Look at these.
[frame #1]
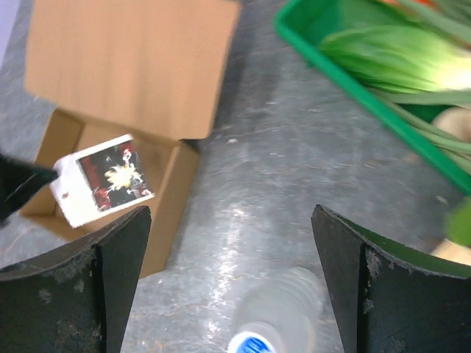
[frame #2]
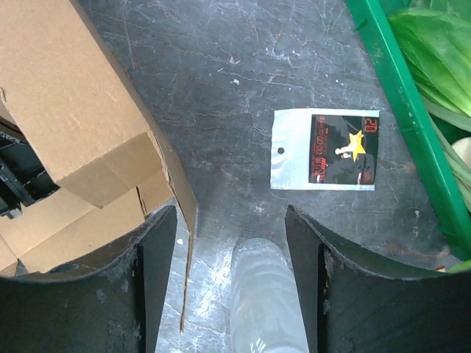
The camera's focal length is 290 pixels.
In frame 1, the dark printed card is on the left.
